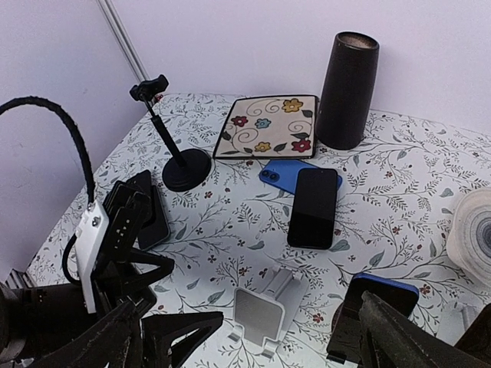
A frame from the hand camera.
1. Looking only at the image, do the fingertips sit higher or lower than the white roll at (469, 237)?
The fingertips are lower in the image.
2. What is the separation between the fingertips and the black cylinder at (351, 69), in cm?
Approximately 37.5 cm.
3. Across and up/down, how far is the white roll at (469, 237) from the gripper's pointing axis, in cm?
Aligning the claw with the white roll at (469, 237) in the end effector's frame takes 35.2 cm right and 11.9 cm down.
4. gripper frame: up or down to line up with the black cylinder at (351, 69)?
Shift up.
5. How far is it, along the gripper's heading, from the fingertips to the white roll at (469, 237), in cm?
The white roll at (469, 237): 17.2 cm.
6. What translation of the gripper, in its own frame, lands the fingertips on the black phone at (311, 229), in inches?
You'd move 4.0 in right, 5.8 in down and 10.4 in forward.
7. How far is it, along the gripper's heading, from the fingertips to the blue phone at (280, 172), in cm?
About 38.3 cm, forward only.
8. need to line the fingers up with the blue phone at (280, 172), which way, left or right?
I'm going with right.
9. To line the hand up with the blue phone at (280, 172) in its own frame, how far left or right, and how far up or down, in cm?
To center the blue phone at (280, 172) on the tool axis, the gripper moves 6.4 cm right and 10.2 cm down.
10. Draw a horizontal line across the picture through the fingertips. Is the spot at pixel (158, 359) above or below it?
The spot at pixel (158, 359) appears below the fingertips in the picture.
